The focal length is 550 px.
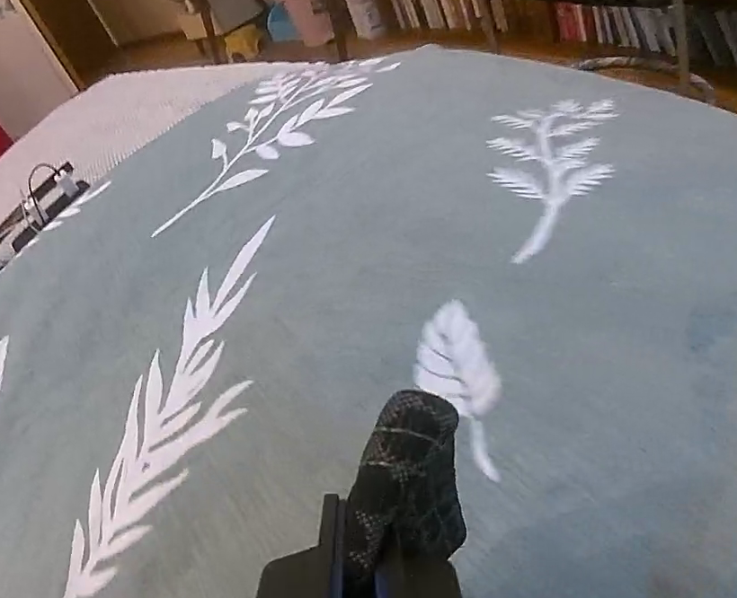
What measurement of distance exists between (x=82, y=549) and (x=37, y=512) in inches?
2.42

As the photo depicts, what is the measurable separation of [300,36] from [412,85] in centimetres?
244.1

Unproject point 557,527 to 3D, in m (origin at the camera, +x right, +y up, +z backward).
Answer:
(0.078, -0.091, -0.202)

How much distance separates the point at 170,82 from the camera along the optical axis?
1.570 m

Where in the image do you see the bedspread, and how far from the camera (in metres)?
(629,289), 0.268 metres

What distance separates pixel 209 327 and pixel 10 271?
302 mm

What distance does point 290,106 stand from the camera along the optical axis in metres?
0.523

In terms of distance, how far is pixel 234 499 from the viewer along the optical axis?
0.865 feet

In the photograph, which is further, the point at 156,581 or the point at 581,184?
the point at 581,184

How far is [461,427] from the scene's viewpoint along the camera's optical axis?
0.251m

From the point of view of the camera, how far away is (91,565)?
10.32 inches

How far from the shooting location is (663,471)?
20.0 centimetres

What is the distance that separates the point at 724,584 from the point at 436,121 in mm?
384

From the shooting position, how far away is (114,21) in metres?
4.651

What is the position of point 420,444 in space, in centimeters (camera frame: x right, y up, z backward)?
(1.0, -2.9, -10.8)

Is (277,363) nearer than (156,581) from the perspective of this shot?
No

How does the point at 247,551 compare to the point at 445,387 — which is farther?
the point at 445,387

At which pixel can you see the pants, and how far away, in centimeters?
(409,487), 10.3 centimeters

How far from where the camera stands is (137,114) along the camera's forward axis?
56.91 inches
